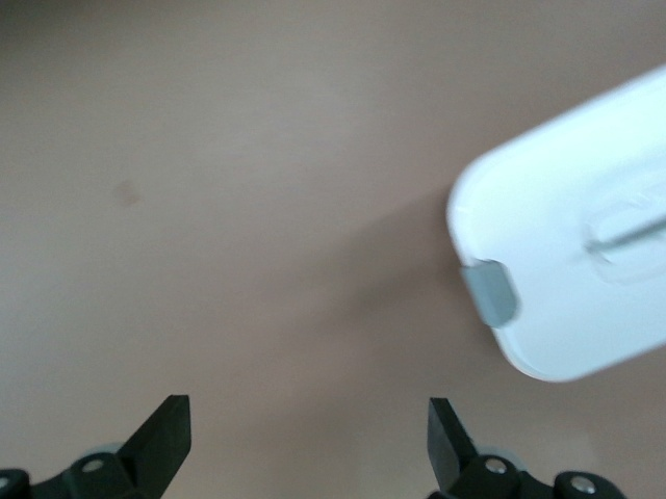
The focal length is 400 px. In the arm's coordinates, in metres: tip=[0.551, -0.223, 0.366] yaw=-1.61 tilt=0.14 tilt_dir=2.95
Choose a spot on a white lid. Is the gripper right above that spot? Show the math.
White lid: at (599, 222)
Where the gripper would land: (334, 239)
Error right in the image ~ 0.237 m
Error up in the image ~ 0.042 m
Image right, in the arm's axes = (cos(yaw), sin(yaw)) = (cos(-1.61), sin(-1.61)) = (-0.039, -0.999)
Image up, in the arm's axes = (-sin(yaw), cos(yaw)) = (0.999, -0.039)
Move = error right * image right + error up * image up = 0.237 * (-0.039, -0.999) + 0.042 * (0.999, -0.039) = (0.033, -0.238) m
Target = tip + move = (0.551, -0.223) + (0.033, -0.238) = (0.584, -0.461) m
Length of the move = sqrt(0.033**2 + (-0.238)**2) = 0.240 m
Lined up (within 0.02 m)? 0.240 >= 0.02, so no
